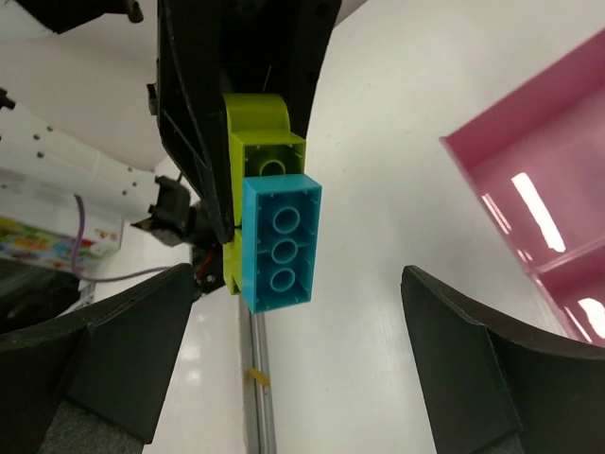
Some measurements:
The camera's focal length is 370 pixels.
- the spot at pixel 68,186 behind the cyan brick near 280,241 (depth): 28.0 centimeters
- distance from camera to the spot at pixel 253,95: 18.8 centimeters
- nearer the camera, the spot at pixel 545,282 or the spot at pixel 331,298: the spot at pixel 545,282
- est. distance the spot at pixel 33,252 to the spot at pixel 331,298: 76.1 centimeters
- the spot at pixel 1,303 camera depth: 243.6 centimeters
